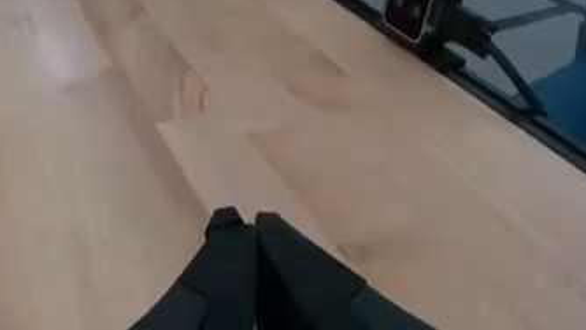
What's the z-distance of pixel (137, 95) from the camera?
~36.8cm

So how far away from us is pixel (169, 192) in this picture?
~29.8cm

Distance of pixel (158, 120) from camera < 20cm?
no

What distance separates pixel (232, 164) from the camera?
~31.9cm

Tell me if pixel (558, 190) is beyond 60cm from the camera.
no

